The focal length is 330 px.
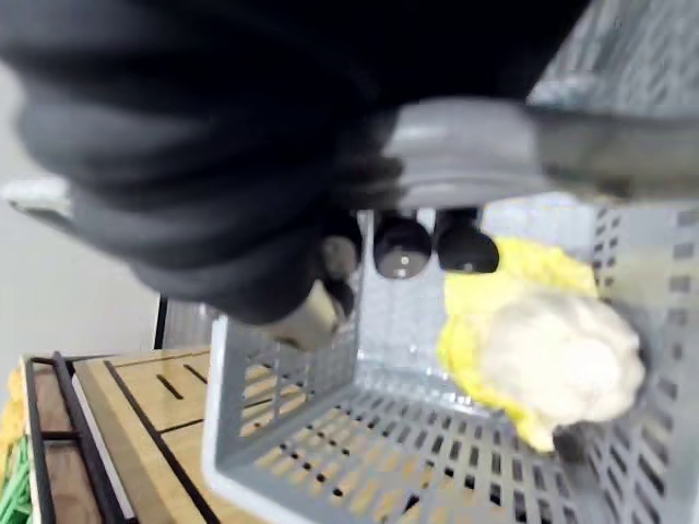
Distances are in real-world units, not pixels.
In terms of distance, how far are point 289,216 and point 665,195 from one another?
0.235 feet

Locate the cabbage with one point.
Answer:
[545,348]

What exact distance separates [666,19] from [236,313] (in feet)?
0.842

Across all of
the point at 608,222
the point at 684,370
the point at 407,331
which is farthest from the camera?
the point at 407,331

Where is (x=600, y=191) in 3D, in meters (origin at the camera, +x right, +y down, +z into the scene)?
(0.050, -0.016, 0.064)

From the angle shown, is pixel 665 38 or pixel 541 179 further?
pixel 665 38

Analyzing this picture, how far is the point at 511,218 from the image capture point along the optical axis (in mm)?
288

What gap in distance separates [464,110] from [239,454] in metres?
0.277

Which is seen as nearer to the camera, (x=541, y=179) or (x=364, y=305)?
(x=541, y=179)

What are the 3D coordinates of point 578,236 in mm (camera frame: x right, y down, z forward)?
(193, -31, 268)

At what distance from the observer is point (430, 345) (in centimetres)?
33.4

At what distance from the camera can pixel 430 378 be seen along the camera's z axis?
33.5 cm

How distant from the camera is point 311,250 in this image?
0.071m

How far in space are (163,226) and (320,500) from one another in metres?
0.227

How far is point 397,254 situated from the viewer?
10.0cm

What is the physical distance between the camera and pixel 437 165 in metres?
0.067

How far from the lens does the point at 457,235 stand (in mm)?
104

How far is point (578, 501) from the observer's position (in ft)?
0.680
